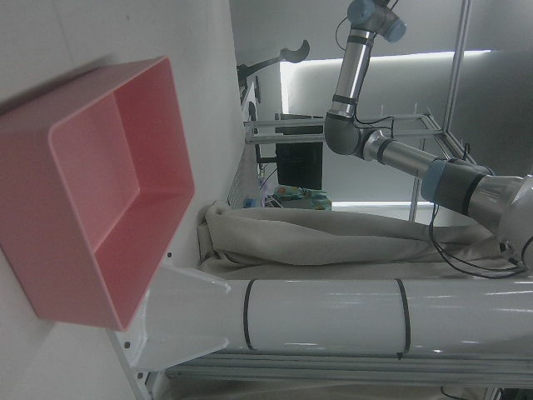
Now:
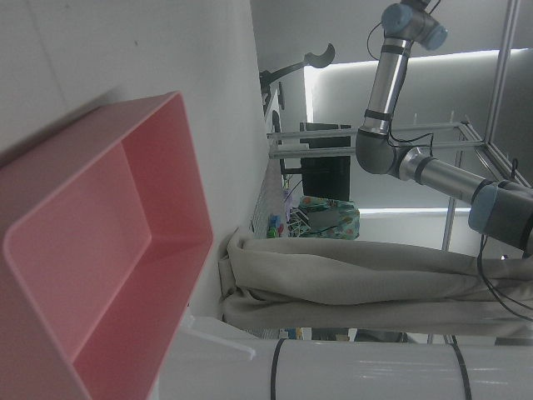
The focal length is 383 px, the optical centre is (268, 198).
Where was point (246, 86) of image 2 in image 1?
[224, 71]
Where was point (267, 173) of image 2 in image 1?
[243, 158]
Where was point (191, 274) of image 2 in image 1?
[176, 215]
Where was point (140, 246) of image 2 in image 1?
[130, 194]
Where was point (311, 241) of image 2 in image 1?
[283, 211]
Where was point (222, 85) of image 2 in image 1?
[202, 67]
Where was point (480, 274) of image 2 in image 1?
[431, 239]
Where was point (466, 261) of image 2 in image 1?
[419, 228]
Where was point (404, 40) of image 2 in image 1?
[367, 31]
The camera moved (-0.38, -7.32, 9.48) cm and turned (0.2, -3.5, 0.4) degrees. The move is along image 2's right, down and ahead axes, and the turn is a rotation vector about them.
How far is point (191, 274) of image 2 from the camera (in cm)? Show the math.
In image 1: (176, 215)
Lens distortion: small
Corrected for the turn = (176, 215) rotated by (-0.2, 3.5, -0.4) degrees = (201, 217)
Parallax in y = 217 - 274 = -57 px
Pixels from centre = 217 - 198 = 19 px
Depth = (focal length * move down - pixels from centre * move ahead) / parallax = (383 * (-7.32) - 19 * 9.48) / (-57) = (-2803.56 - 180.12) / (-57) = -2983.68 / (-57) = 52.3 cm
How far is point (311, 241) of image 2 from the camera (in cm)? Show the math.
In image 1: (283, 211)
Lens distortion: small
Corrected for the turn = (283, 211) rotated by (-0.2, 3.5, -0.4) degrees = (307, 212)
Parallax in y = 212 - 241 = -29 px
Pixels from centre = 212 - 198 = 14 px
Depth = (focal length * move down - pixels from centre * move ahead) / parallax = (383 * (-7.32) - 14 * 9.48) / (-29) = (-2803.56 - 132.72) / (-29) = -2936.28 / (-29) = 101.3 cm
